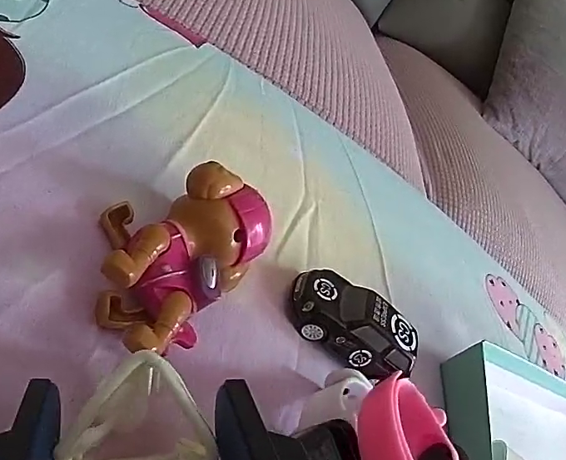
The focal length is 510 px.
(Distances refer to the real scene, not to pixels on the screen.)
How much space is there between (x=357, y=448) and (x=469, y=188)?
0.454 m

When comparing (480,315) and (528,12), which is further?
(528,12)

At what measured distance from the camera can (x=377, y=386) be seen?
0.554 feet

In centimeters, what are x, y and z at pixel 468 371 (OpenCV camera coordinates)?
(10.6, 7.3, 26.3)

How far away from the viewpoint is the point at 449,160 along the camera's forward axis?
588 mm

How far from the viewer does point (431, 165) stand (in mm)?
573

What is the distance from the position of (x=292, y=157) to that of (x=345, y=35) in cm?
34.8

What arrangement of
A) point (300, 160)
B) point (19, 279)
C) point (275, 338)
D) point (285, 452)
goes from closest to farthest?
1. point (285, 452)
2. point (19, 279)
3. point (275, 338)
4. point (300, 160)

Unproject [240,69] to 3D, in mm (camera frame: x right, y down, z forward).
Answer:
(-25, -110, 340)

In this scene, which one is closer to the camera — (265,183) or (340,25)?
(265,183)

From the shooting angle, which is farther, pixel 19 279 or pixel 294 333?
pixel 294 333

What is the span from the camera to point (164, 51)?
0.924 ft

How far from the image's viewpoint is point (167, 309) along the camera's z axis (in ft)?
0.520

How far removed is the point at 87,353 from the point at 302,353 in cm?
9.6

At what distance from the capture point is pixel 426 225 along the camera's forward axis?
375mm

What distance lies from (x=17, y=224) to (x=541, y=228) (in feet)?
2.166

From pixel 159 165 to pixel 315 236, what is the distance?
9.1cm

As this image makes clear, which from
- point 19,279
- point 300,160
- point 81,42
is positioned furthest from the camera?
point 300,160

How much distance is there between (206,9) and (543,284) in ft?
1.542

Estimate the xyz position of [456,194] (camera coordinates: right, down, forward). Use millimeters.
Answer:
(195, -40, 545)

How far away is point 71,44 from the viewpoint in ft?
0.757

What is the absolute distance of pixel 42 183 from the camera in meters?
0.173

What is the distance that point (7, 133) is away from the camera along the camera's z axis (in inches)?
6.84
